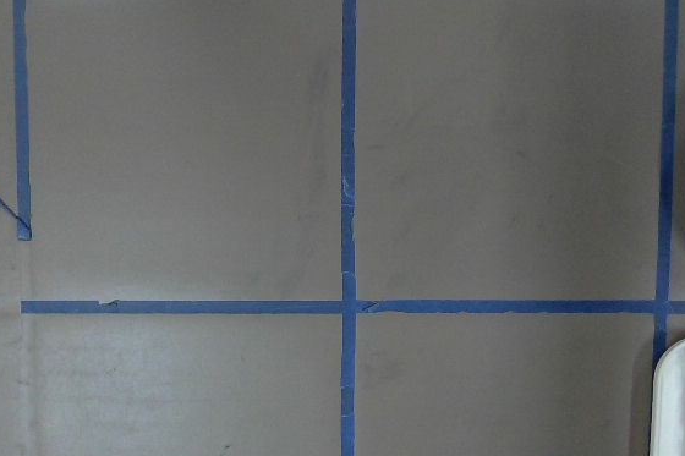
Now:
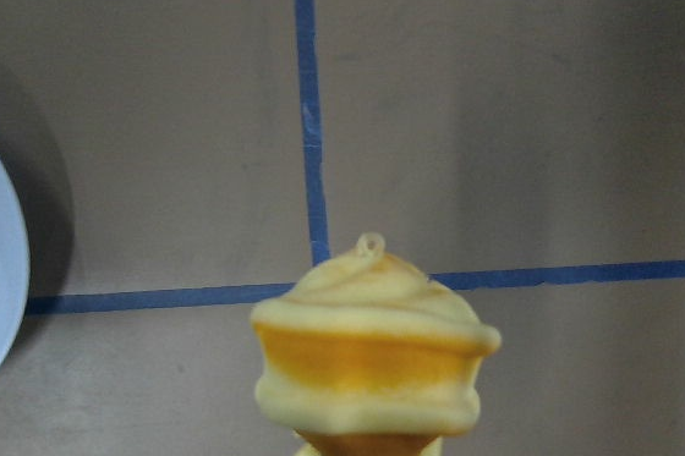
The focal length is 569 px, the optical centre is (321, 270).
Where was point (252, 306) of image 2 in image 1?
[298, 316]
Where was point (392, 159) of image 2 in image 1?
[402, 217]
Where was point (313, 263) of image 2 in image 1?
[343, 287]
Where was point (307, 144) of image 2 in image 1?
[344, 204]
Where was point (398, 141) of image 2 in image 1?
[407, 204]
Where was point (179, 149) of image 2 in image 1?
[255, 202]
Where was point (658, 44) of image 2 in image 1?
[592, 147]
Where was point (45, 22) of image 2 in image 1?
[173, 114]
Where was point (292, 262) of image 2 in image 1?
[328, 285]
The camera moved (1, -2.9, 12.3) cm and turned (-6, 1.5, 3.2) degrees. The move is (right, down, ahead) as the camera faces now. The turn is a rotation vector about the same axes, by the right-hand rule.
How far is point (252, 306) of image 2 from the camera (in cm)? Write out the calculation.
In image 1: (298, 316)
Lens distortion: small
Corrected for the turn = (298, 316) rotated by (6, -1.5, -3.2) degrees = (284, 258)
Disparity in y = 258 - 306 = -48 px
Pixels from centre = 258 - 270 = -12 px
Depth = (focal length * move down - pixels from centre * move ahead) / disparity = (569 * (-2.9) - (-12) * 12.3) / (-48) = (-1650.1 - (-147.6)) / (-48) = -1502.5 / (-48) = 31.3 cm
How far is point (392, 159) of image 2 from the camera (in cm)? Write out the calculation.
In image 1: (402, 217)
Lens distortion: small
Corrected for the turn = (402, 217) rotated by (6, -1.5, -3.2) degrees = (383, 152)
Disparity in x = 383 - 392 = -9 px, too small to triangulate
Estimated depth: about 30.0 cm
